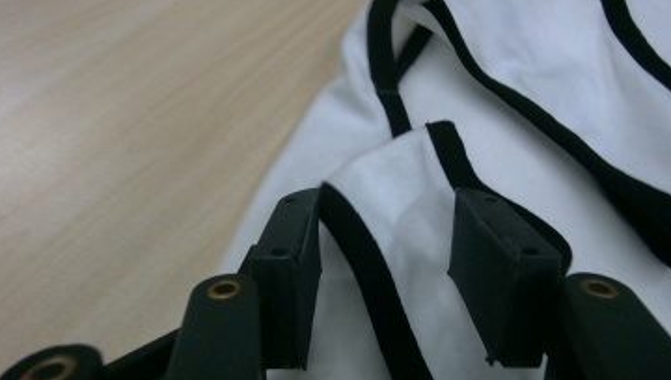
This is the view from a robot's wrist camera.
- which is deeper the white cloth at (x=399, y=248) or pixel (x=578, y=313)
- the white cloth at (x=399, y=248)
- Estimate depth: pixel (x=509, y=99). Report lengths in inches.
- 5.9 inches
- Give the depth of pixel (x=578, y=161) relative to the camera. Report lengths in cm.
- 13.6 centimetres
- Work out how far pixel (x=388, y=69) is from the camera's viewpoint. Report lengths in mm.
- 148 millimetres
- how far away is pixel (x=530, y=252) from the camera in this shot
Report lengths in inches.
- 2.7 inches
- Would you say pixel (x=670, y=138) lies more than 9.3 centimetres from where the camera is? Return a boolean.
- true
